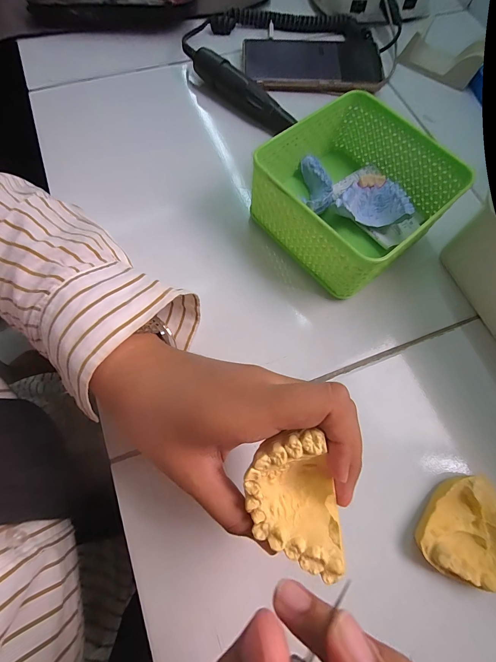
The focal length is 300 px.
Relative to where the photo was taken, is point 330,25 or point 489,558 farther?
point 330,25

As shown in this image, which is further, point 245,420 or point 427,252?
point 427,252

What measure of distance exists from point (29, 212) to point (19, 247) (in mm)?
34

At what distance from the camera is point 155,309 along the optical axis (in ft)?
0.588

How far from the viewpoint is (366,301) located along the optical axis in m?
0.318

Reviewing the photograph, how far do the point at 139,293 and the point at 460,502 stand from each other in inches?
10.05

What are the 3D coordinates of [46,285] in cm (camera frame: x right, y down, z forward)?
(-11.8, -2.7, 17.5)

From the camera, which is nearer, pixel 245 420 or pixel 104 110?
pixel 245 420

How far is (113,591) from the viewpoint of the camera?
0.303 m

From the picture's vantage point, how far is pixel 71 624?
7.39 inches

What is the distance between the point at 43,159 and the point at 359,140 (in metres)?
0.431

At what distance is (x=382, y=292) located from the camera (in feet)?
1.019

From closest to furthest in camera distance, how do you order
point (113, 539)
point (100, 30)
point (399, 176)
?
1. point (399, 176)
2. point (113, 539)
3. point (100, 30)

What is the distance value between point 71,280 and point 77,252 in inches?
1.02

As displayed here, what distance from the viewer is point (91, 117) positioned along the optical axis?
0.381 metres

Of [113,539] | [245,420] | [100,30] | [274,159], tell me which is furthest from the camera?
[100,30]

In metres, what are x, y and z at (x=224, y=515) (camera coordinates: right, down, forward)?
(-0.011, 0.087, 0.140)

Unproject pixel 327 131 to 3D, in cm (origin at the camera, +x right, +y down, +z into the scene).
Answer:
(7.3, -18.2, 27.3)

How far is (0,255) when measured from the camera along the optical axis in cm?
18.8

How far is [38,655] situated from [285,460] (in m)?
0.173

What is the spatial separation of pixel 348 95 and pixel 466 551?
349 mm

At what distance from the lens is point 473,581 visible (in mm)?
182

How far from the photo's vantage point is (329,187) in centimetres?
26.2
